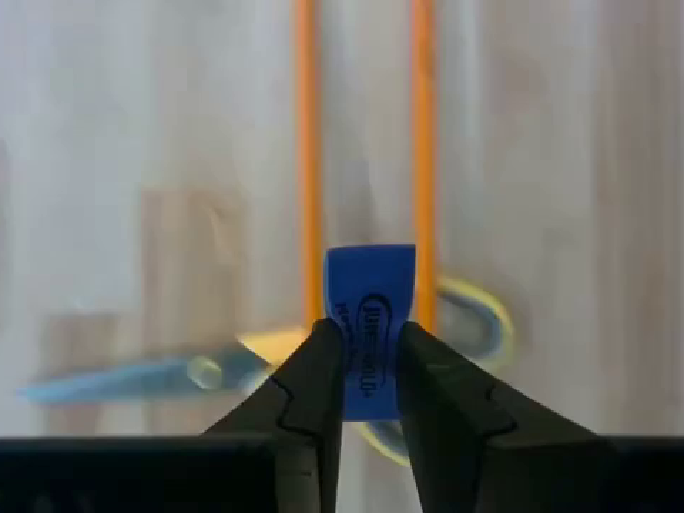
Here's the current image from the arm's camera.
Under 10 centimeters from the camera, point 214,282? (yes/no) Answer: no
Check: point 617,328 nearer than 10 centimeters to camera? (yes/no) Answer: no
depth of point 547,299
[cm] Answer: about 18.1 centimeters
